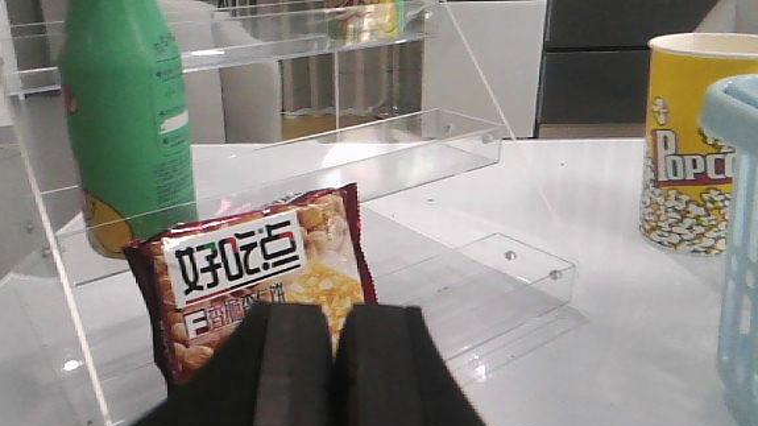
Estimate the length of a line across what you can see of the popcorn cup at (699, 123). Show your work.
Actual size ≈ 19.3 cm
Endpoints: (693, 253), (704, 33)
Size in pixels = √((704 - 693)² + (253 - 33)²) = 220 px
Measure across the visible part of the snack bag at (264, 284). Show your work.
Actual size ≈ 13.2 cm
Endpoints: (150, 313), (363, 259)
Size in pixels = √((363 - 150)² + (313 - 259)²) = 220 px
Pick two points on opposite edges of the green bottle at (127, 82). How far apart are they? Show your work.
Actual size ≈ 6.2 cm
Endpoints: (64, 92), (182, 75)
Size in pixels = √((182 - 64)² + (92 - 75)²) = 119 px
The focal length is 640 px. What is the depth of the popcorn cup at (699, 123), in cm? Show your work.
Distance from the camera = focal length × actual size / size in pixels = 640 × 19.3 / 220 = 56.1 cm
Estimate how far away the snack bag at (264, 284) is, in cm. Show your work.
Distance from the camera = focal length × actual size / size in pixels = 640 × 13.2 / 220 = 38.4 cm
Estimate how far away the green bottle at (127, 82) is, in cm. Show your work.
Distance from the camera = focal length × actual size / size in pixels = 640 × 6.2 / 119 = 33.3 cm
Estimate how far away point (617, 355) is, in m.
0.439
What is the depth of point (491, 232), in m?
0.633
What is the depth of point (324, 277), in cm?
38.4
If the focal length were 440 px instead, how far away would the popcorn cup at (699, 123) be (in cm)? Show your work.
Distance from the camera = focal length × actual size / size in pixels = 440 × 19.3 / 220 = 38.6 cm
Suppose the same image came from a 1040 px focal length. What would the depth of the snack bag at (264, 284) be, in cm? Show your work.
Distance from the camera = focal length × actual size / size in pixels = 1040 × 13.2 / 220 = 62.4 cm
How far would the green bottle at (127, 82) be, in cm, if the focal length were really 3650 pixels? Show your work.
Distance from the camera = focal length × actual size / size in pixels = 3650 × 6.2 / 119 = 190.2 cm
